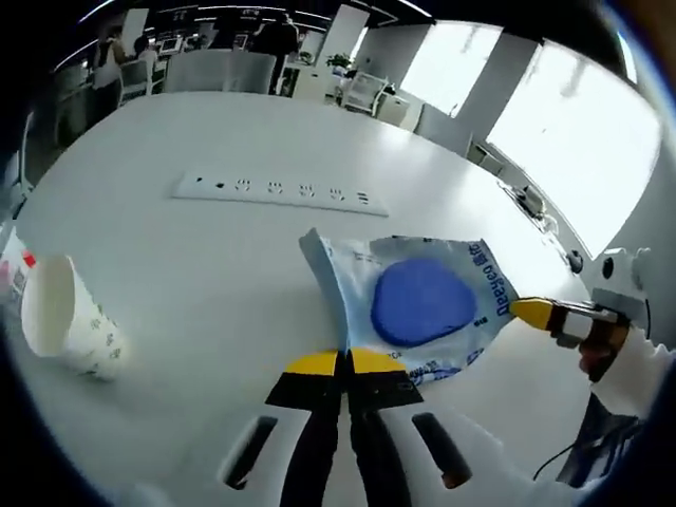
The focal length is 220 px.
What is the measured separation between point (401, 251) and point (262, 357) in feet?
0.468

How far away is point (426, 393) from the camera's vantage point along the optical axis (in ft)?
0.532

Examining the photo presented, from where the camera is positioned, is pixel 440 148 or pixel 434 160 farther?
pixel 440 148

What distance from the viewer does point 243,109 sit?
1.462 feet

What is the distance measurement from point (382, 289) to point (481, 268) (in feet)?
0.401

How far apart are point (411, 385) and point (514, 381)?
0.876ft

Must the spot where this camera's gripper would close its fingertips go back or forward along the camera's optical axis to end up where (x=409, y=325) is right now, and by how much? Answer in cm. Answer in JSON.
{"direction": "forward", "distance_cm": 2.3}

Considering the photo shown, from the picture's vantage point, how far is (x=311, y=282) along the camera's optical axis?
0.202 meters

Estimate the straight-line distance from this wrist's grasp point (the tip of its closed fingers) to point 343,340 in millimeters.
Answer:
3

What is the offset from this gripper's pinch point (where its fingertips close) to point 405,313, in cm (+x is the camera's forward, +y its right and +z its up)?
(2.8, 4.6, 0.6)

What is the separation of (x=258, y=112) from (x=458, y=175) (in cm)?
65.0

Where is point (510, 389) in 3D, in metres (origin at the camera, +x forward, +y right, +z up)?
(0.185, 0.215, -0.179)

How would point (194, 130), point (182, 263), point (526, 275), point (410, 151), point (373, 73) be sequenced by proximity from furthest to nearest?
point (373, 73)
point (410, 151)
point (526, 275)
point (194, 130)
point (182, 263)

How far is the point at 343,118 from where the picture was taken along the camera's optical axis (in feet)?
2.022

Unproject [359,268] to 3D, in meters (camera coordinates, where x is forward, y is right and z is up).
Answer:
(0.160, 0.011, -0.013)

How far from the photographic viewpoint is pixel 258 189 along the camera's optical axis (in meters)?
0.259

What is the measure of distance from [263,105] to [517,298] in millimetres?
700

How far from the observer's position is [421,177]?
0.487 metres

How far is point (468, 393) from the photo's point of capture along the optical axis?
0.171m

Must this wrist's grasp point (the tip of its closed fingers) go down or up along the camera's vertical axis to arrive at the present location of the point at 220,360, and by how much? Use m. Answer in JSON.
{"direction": "down", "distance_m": 0.029}

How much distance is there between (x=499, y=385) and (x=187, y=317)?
335 mm

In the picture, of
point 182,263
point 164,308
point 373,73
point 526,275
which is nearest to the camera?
point 164,308

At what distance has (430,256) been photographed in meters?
0.196

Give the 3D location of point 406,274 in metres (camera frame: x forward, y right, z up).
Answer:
(0.173, 0.049, -0.019)

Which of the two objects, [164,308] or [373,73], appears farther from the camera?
[373,73]

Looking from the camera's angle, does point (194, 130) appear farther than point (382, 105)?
No

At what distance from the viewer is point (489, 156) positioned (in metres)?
1.641
